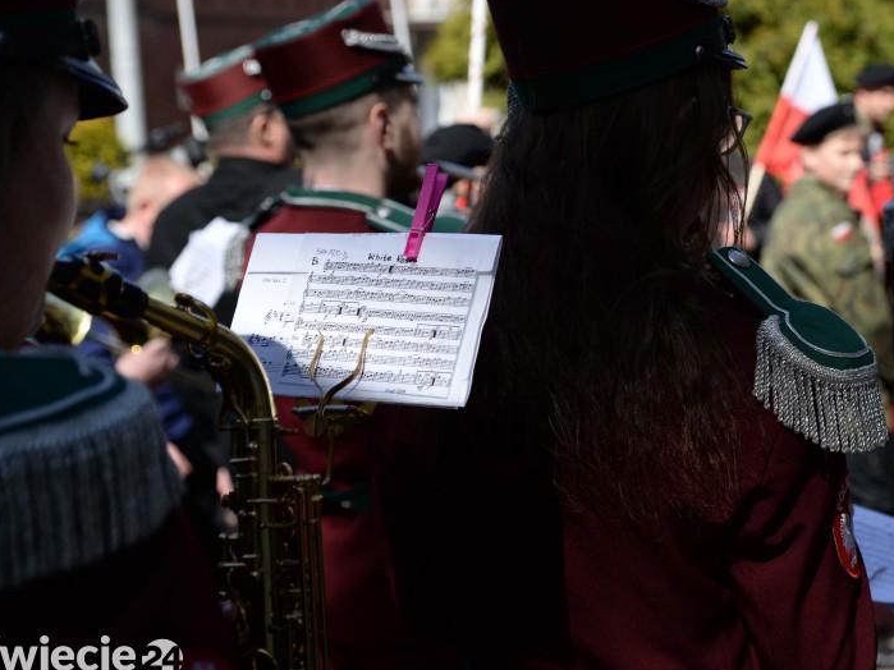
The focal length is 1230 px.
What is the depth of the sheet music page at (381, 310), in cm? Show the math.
Opposite edges: (232, 317), (487, 317)
Real size ≈ 31.9 cm
Size in pixels = 487 − 232 = 255 px
Depth = focal length × real size / size in pixels = 1230 × 31.9 / 255 = 153.9 cm
